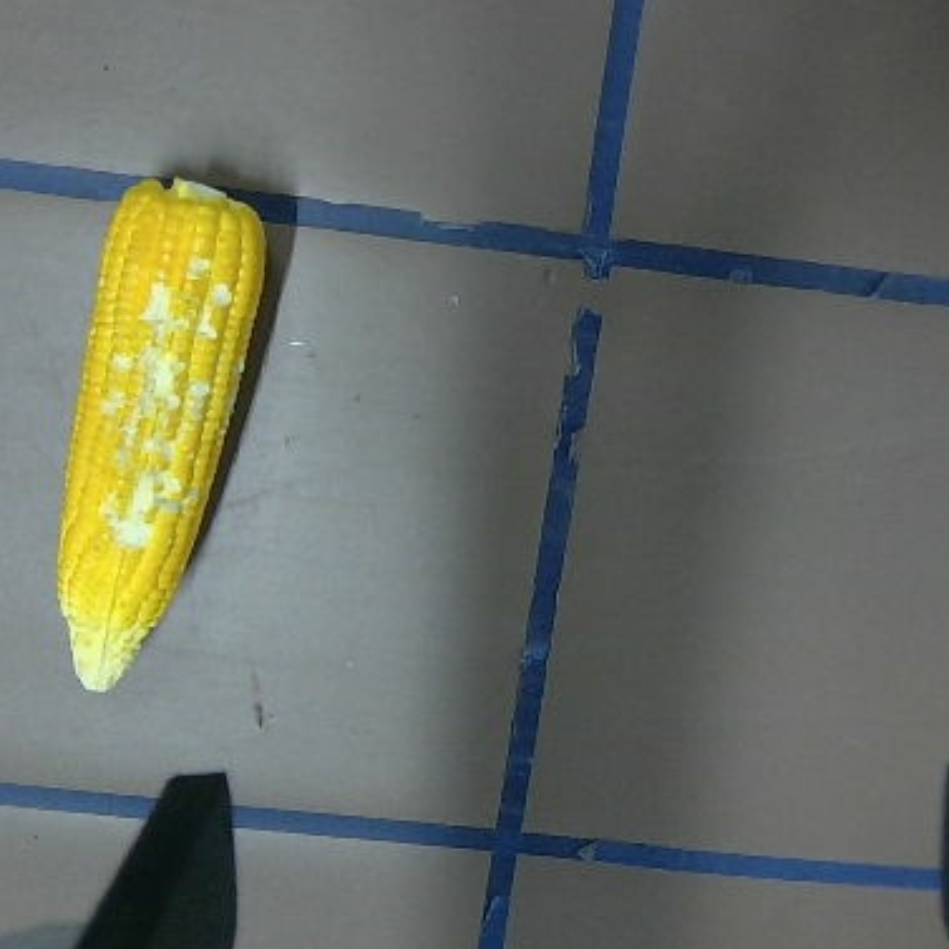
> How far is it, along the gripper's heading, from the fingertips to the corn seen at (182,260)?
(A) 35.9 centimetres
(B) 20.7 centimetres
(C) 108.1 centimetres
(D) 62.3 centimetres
B
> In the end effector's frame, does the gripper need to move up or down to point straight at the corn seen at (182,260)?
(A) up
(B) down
A
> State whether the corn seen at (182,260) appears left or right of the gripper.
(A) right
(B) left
B
